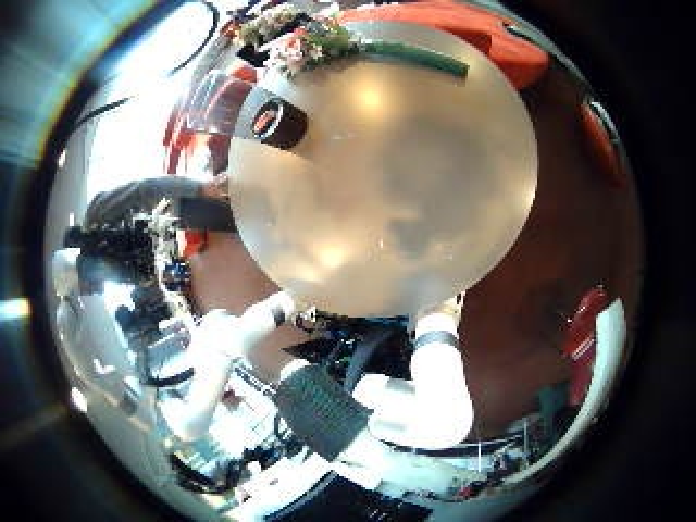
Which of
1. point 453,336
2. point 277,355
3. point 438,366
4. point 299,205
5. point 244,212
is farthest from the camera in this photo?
point 277,355

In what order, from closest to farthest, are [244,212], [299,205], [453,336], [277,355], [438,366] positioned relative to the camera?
[438,366] → [453,336] → [299,205] → [244,212] → [277,355]

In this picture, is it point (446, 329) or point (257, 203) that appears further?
point (257, 203)

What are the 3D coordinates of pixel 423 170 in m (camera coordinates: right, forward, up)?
(0.147, 0.265, 0.160)

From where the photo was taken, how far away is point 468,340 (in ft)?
3.231

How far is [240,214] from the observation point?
0.521 metres

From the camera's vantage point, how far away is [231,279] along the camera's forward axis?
2.149m

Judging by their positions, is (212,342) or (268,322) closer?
(212,342)

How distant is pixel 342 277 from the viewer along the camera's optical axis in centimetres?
39.8

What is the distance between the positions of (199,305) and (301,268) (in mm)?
5241

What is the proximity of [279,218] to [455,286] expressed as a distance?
1.527 feet

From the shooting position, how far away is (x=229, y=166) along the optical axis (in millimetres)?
497

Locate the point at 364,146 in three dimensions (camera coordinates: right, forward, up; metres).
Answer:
(0.043, 0.299, 0.227)

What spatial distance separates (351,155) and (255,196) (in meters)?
0.333

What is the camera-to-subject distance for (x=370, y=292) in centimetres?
37.5

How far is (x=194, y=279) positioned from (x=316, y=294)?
181.00 inches

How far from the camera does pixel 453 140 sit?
0.222 metres

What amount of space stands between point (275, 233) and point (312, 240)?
13.7 centimetres

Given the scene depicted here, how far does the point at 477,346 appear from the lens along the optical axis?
0.955m

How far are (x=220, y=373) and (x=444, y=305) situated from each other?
0.576 m

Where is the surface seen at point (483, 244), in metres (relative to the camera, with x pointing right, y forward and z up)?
(0.260, 0.246, 0.023)

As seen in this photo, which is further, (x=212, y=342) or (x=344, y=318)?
(x=344, y=318)

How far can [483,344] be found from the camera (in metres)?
0.926
